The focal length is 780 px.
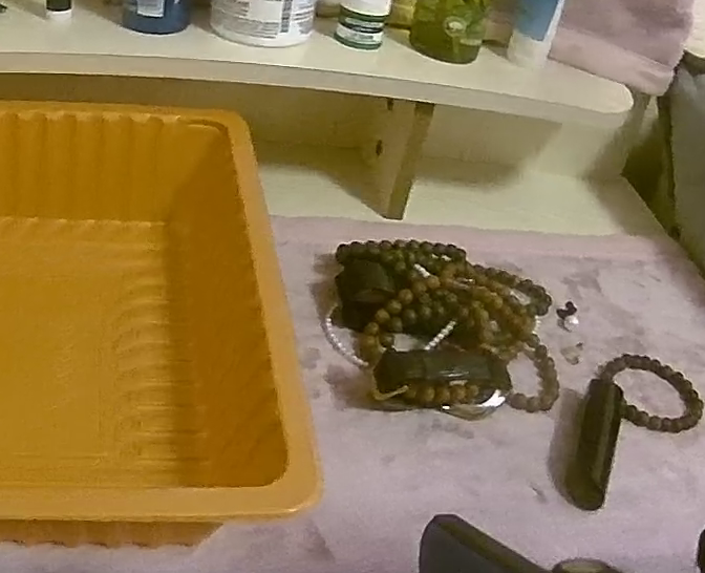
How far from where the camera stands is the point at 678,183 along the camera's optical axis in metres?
0.557

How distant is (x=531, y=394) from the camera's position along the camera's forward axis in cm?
39.8

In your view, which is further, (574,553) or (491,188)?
(491,188)

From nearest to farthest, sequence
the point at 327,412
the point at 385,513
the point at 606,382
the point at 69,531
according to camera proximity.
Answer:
1. the point at 69,531
2. the point at 385,513
3. the point at 327,412
4. the point at 606,382

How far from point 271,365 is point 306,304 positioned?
0.129 meters

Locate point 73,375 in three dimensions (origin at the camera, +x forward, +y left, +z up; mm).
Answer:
(337, 126, -40)

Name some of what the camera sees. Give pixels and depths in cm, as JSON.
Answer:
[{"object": "empty orange tray", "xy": [5, 496], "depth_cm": 21.9}]

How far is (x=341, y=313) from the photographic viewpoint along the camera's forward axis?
1.325 feet

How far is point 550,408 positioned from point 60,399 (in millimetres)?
243

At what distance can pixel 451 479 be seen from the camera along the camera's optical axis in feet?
1.123

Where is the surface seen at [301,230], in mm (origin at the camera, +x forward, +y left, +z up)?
(464, 30, 33)

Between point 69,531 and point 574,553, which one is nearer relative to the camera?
point 69,531

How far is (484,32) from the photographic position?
1.551ft

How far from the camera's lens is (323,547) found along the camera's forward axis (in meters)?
0.300

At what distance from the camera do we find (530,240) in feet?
1.689

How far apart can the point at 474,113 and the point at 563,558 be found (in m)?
0.349

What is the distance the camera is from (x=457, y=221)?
1.715 ft

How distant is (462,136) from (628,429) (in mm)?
271
